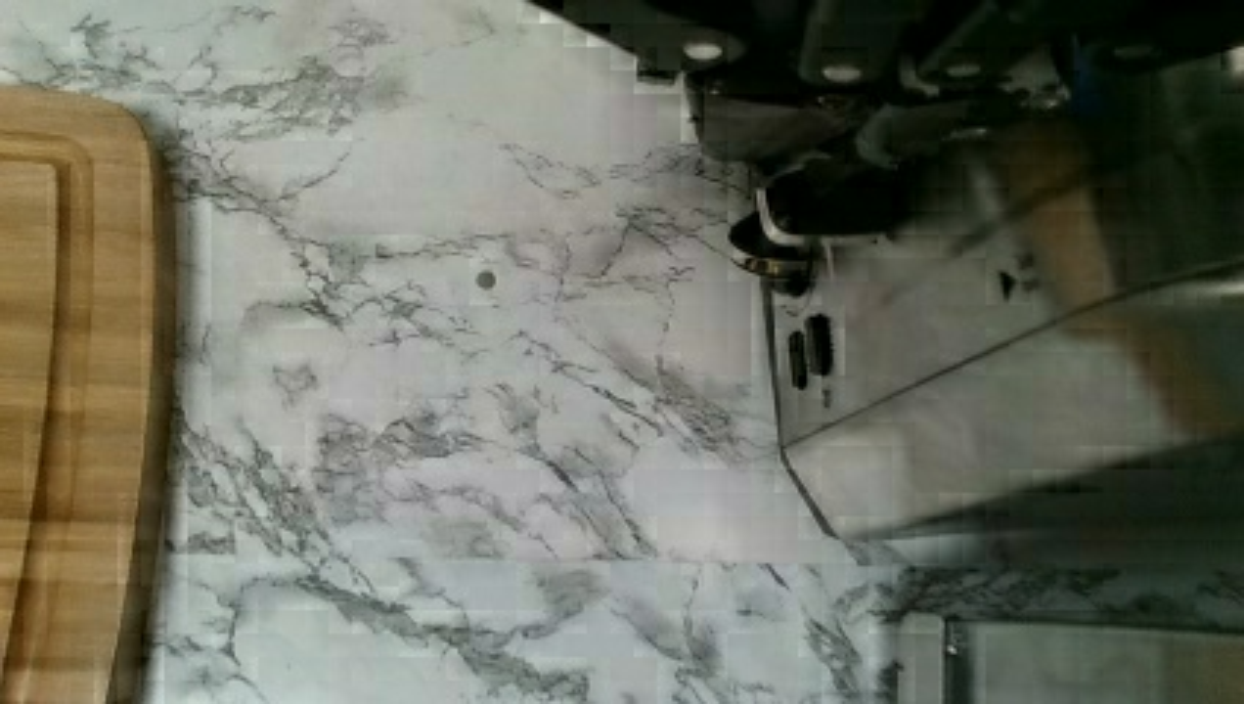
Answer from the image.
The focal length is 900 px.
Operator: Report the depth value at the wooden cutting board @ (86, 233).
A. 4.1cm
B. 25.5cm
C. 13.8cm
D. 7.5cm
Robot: B.
